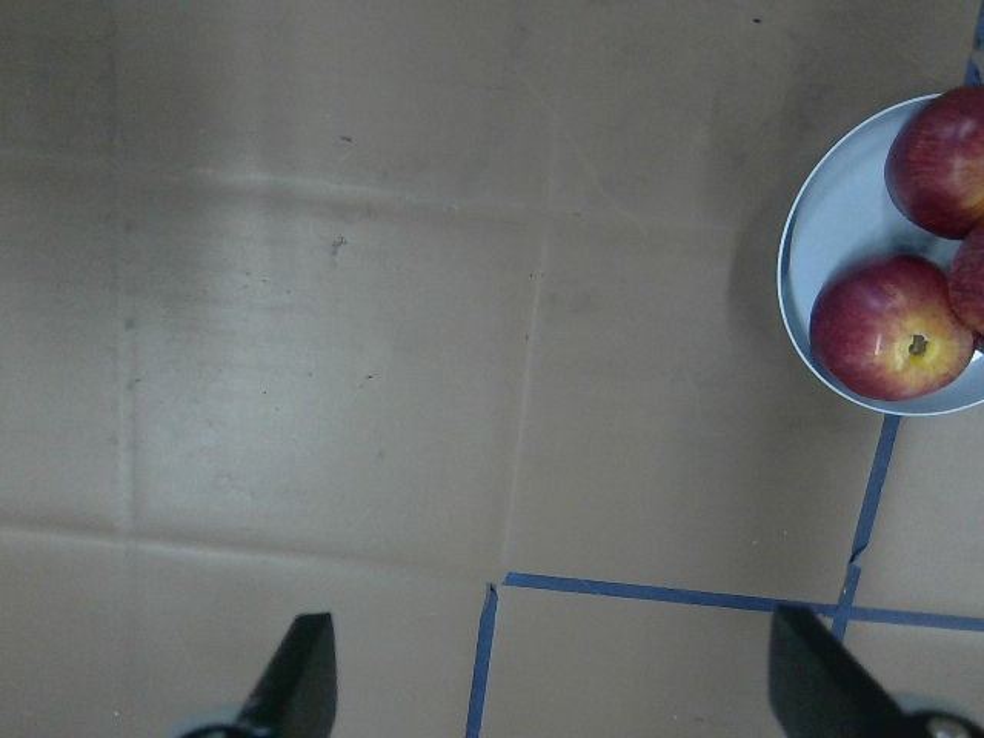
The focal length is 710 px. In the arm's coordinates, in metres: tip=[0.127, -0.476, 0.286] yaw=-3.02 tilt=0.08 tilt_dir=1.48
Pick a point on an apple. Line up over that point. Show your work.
Apple: pixel (886, 334)
Where the gripper would land: (524, 383)
Offset right in the image ≈ 0.185 m
Offset up in the image ≈ 0.037 m
Image right, in the arm's axes = (cos(yaw), sin(yaw)) = (cos(-3.02), sin(-3.02)) = (-0.993, -0.121)
Image up, in the arm's axes = (-sin(yaw), cos(yaw)) = (0.121, -0.993)
Move = offset right × image right + offset up × image up = 0.185 × (-0.993, -0.121) + 0.037 × (0.121, -0.993) = (-0.179, -0.059) m
Target = tip + move = (0.127, -0.476) + (-0.179, -0.059) = (-0.052, -0.535) m
Distance to move = √((-0.179)² + (-0.059)²) = 0.188 m
Lined up to begin with (within 0.02 m)? 0.188 ≥ 0.02, so no
